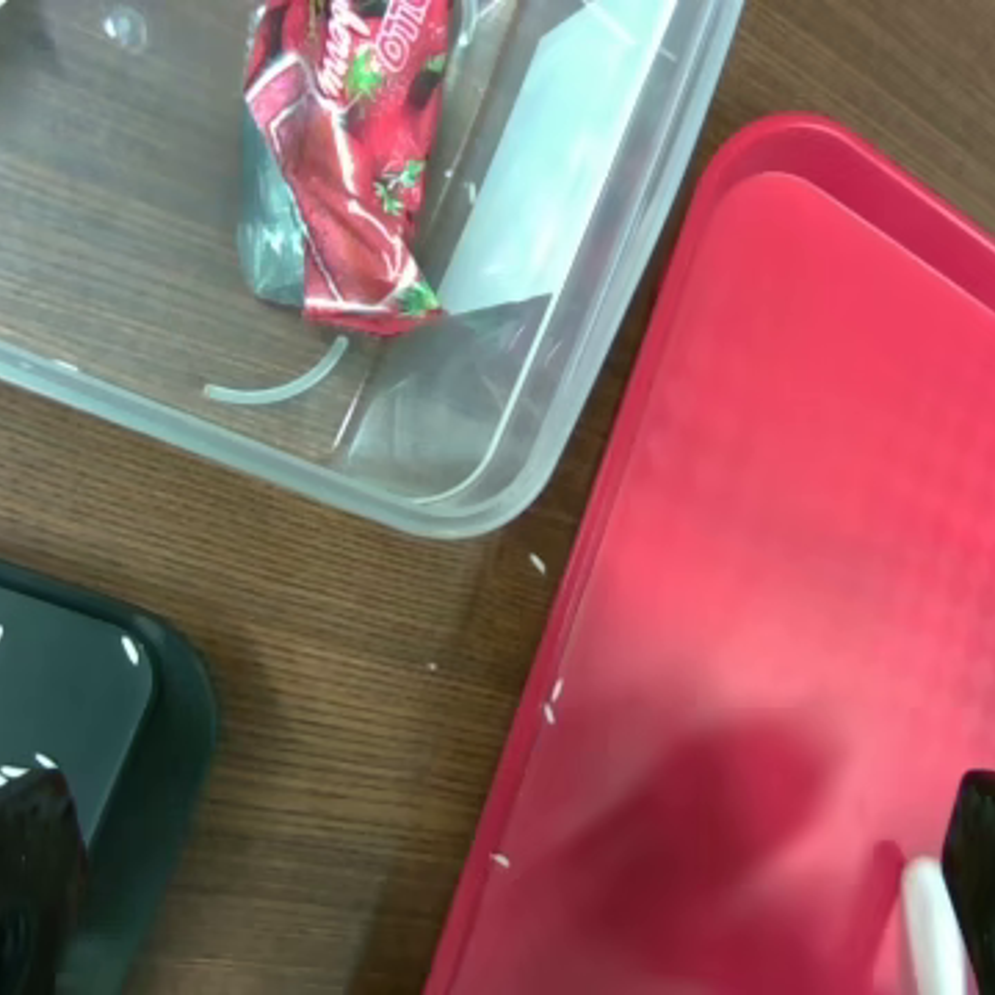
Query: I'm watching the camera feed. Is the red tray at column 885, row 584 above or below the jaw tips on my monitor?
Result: above
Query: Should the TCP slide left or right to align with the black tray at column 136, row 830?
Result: left
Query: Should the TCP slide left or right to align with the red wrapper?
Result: left
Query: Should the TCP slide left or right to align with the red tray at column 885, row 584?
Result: right
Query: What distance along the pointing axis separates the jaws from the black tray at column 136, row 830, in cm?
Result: approximately 8.4 cm
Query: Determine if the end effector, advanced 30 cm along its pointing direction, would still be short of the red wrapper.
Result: nope
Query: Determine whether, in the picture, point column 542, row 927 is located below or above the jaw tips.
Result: below
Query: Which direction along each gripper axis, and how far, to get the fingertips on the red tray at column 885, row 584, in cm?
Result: 13.0 cm right / 9.4 cm down / 20.1 cm forward
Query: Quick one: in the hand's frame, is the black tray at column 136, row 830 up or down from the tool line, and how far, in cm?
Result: 9.1 cm down
